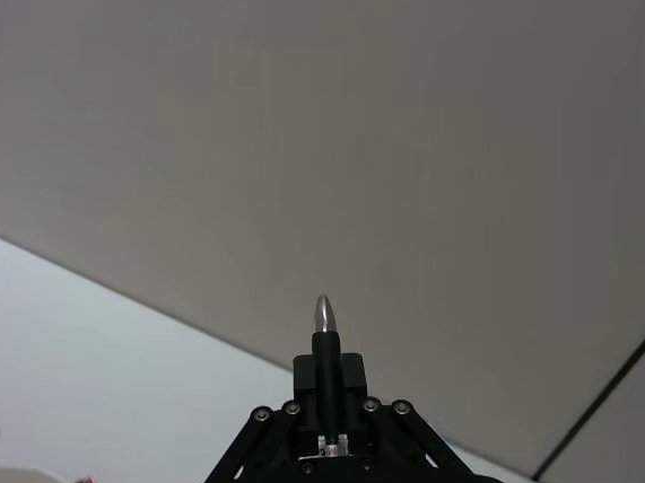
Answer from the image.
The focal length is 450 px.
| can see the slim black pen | yes |
